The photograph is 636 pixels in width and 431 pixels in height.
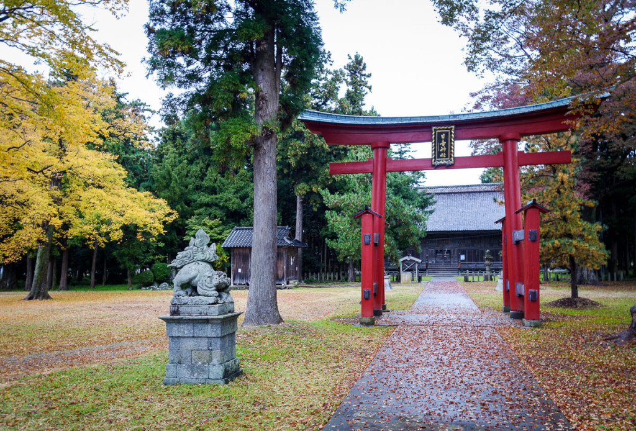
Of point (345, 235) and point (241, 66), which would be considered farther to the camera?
point (345, 235)

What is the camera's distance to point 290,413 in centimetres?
452

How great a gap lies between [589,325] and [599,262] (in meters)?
4.85

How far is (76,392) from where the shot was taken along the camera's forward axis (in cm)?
525

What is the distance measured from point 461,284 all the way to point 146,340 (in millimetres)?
19626

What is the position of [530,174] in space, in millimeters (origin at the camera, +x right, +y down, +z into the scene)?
(7670, -1467, 15961)

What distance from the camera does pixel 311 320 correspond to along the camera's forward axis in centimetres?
1134

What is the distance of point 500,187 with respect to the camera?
885 inches

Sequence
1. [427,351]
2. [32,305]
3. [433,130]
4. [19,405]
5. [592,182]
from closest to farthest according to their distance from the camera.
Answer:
[19,405]
[427,351]
[433,130]
[32,305]
[592,182]

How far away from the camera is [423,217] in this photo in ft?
78.5

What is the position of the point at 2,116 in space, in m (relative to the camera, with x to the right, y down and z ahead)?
(-7.10, -2.23, 9.95)

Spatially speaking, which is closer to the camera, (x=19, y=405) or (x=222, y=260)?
(x=19, y=405)

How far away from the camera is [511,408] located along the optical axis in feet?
15.1

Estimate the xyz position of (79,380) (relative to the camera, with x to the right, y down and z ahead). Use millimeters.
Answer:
(-3094, 2142, 5750)

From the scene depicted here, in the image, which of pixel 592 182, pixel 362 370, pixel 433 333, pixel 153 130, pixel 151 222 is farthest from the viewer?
pixel 153 130

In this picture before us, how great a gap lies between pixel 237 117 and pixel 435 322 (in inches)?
261

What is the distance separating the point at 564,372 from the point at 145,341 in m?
7.22

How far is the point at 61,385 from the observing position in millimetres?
5543

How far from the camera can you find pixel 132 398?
502cm

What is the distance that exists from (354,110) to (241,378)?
73.2 feet

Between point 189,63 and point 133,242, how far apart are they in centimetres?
1744

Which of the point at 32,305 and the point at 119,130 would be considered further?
the point at 119,130

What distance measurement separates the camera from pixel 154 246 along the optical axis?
1069 inches
